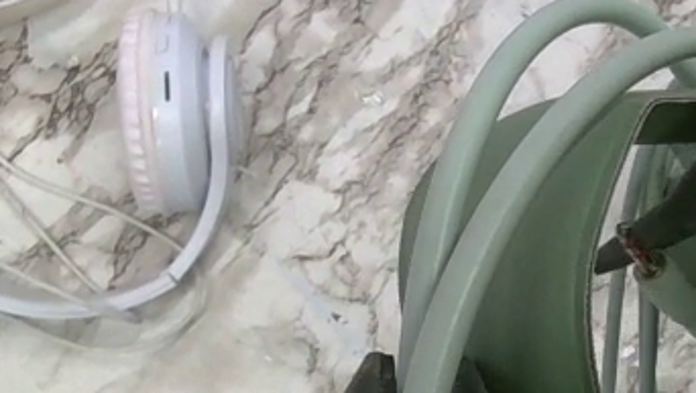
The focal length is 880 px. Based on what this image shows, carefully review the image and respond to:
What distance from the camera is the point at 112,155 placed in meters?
0.455

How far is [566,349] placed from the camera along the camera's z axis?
12.8 centimetres

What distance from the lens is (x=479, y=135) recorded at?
13.4 centimetres

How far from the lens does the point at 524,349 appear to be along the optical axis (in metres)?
0.135

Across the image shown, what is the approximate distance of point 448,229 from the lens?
12.6 centimetres

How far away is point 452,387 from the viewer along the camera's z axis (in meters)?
0.120

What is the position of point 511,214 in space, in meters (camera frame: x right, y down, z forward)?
(0.022, 0.003, 0.118)

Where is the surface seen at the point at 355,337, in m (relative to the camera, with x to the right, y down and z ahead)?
(0.005, 0.072, 0.449)

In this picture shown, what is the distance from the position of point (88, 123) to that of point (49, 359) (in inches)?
4.57

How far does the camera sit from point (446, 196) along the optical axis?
129 mm

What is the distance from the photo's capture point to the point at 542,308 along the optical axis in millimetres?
133

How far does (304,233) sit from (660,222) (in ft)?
0.993

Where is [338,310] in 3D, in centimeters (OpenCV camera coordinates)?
(-0.4, 5.8, 45.0)

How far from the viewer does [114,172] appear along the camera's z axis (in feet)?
1.490

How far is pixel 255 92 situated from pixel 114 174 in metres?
0.080
